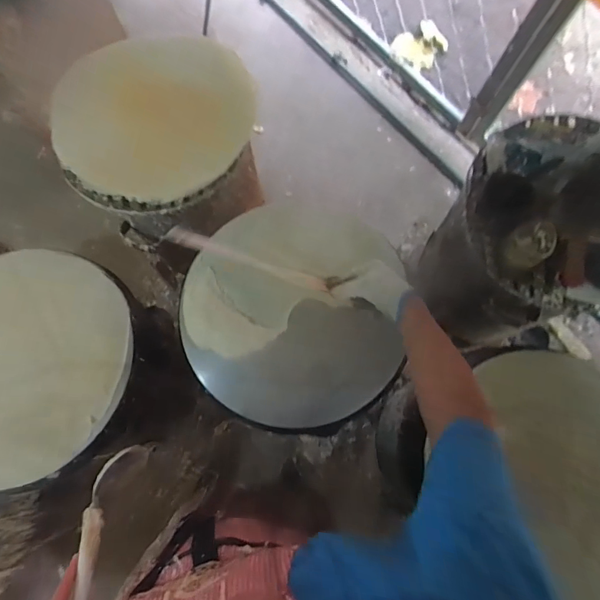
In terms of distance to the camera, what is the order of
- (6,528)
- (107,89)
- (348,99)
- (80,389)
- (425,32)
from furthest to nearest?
(425,32), (348,99), (107,89), (6,528), (80,389)

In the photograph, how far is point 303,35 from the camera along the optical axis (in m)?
1.938

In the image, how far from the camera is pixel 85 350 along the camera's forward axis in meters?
0.647

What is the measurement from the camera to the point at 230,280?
671 millimetres

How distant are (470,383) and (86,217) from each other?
1.519 m

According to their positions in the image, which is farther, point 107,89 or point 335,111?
point 335,111

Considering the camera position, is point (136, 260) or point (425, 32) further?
point (425, 32)

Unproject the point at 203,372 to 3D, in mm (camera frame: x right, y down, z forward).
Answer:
(-160, 121, 643)

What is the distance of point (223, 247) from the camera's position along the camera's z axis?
2.261 feet

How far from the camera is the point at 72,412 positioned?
2.045 ft

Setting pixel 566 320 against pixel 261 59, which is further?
pixel 261 59

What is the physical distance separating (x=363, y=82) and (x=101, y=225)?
1.370 m

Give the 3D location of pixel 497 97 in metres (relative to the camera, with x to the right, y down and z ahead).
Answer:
(0.827, -0.847, 1.623)

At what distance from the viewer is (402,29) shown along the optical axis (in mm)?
2030

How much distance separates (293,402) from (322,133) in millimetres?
1630

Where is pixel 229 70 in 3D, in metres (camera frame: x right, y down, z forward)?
(-0.164, -0.535, 0.904)

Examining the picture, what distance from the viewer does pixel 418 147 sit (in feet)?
5.412

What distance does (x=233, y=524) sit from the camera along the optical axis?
60.9 cm

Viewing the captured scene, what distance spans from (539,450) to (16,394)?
0.872m

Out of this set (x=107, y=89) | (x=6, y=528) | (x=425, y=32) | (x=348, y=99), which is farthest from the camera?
(x=425, y=32)

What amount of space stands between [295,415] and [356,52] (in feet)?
6.634

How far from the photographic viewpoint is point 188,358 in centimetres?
64.9

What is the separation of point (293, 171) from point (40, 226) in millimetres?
1087
